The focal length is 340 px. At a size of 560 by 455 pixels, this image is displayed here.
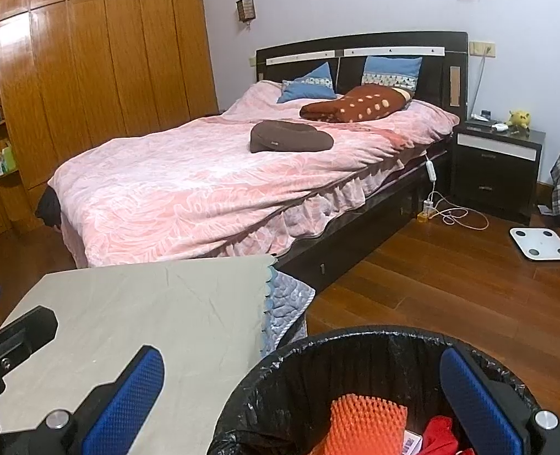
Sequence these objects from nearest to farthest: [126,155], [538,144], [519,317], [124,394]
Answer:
[124,394]
[519,317]
[538,144]
[126,155]

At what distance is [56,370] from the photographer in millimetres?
406

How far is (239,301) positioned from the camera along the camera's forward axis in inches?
20.14

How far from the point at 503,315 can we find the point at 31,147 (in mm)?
3563

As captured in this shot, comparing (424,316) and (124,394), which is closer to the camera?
(124,394)

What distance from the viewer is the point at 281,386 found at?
351 mm

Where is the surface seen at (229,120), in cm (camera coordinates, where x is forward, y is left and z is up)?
(219.2, 34.2, 72.1)

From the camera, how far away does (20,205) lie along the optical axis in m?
2.59

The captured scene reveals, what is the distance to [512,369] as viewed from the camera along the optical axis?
30.68 inches

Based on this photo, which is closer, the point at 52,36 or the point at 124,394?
the point at 124,394

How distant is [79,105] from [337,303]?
9.652 feet

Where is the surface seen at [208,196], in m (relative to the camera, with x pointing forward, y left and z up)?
(0.942, 0.201, 0.089)

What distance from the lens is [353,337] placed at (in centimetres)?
39.5

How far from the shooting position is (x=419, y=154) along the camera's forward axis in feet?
5.06

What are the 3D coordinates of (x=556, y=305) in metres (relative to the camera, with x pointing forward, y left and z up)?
(0.937, -1.048, -0.274)

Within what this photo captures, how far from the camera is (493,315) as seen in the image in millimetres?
995

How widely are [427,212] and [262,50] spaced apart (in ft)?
7.09

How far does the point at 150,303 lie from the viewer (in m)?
0.53

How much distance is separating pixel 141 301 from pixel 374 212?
1.06 metres

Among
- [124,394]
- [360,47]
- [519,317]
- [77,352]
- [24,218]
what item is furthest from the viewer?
[24,218]

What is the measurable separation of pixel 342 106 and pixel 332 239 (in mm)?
811

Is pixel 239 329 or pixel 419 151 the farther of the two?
pixel 419 151

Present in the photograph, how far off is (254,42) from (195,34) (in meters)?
0.84
